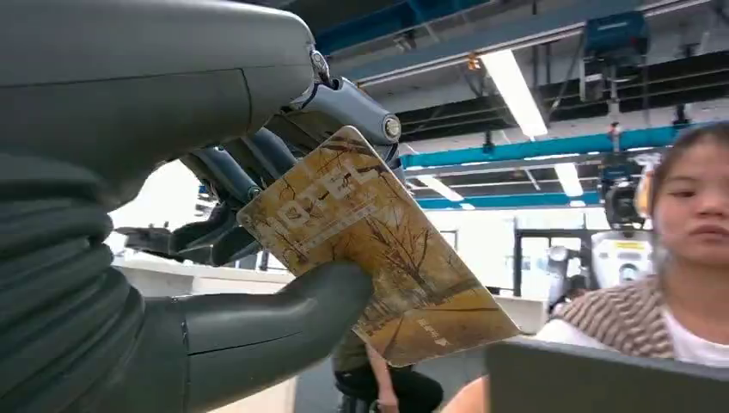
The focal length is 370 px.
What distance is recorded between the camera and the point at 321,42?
9.476ft

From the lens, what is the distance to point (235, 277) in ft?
1.807
